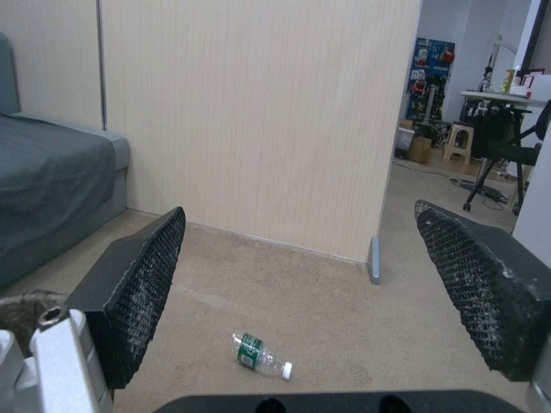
The distance between the lens and the green label is 75.3 cm.
Edge to edge, the green label spans 5.5 cm.
